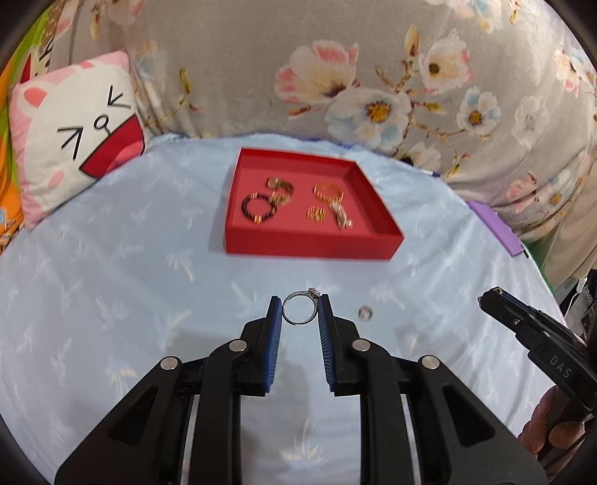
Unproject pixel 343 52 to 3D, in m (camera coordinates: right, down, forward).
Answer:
(0.097, -0.411, 0.362)

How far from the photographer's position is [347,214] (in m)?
0.397

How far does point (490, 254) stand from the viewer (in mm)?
419

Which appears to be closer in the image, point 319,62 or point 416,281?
point 416,281

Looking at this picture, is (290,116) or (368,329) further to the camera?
(290,116)

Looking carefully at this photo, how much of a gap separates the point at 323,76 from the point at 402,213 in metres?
0.352

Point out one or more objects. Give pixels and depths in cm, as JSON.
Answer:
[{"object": "blue sheet", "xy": [112, 298], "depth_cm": 19.2}, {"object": "red tray", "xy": [309, 246], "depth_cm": 28.6}]

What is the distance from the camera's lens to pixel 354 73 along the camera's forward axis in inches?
15.97

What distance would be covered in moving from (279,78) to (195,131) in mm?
256

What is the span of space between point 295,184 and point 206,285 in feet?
0.880

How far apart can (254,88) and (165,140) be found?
264mm

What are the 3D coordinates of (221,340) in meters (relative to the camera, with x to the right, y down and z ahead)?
(-0.075, 0.095, 0.199)

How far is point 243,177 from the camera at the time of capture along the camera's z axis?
1.373 feet

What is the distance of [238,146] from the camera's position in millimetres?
486

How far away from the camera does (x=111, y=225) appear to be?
0.266 m

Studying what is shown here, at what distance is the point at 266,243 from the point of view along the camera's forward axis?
274mm

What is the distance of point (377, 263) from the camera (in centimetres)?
32.3

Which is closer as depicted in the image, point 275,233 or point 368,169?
point 275,233
